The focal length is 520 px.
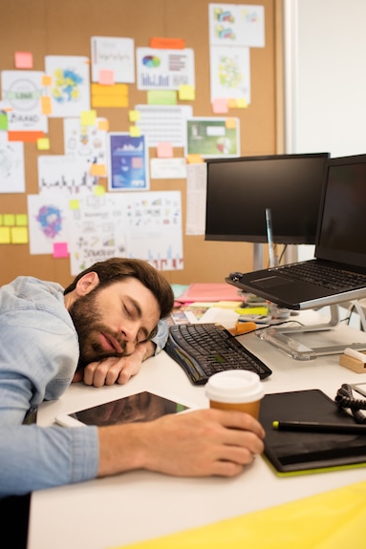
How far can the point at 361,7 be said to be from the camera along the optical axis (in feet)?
9.86

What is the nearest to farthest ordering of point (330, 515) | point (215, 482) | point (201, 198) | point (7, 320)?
point (330, 515)
point (215, 482)
point (7, 320)
point (201, 198)

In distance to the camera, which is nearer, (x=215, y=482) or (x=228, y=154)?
(x=215, y=482)

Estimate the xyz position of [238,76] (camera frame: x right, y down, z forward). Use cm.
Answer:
(32, -115, 298)

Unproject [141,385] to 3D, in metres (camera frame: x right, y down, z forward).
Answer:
(-0.09, 0.25, 1.17)

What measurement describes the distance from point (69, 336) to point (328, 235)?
3.04 ft

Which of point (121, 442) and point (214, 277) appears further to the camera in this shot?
point (214, 277)

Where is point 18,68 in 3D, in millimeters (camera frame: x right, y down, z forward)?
(-882, -1108, 2765)

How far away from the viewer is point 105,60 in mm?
2834

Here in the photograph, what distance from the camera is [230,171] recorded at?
79.5 inches

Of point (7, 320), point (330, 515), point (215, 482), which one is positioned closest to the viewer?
point (330, 515)

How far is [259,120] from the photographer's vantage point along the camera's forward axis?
3029mm

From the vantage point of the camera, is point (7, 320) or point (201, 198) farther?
point (201, 198)

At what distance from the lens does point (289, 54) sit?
118 inches

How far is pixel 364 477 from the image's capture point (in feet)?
2.44

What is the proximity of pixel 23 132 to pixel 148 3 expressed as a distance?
3.27 feet

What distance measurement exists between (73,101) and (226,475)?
2.51 metres

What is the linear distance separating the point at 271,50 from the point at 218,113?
19.4 inches

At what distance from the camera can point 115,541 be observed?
620 mm

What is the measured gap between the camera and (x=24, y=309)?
103 centimetres

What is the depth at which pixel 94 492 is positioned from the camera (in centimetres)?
73

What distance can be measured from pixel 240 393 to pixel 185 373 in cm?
46

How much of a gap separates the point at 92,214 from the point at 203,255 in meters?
0.69
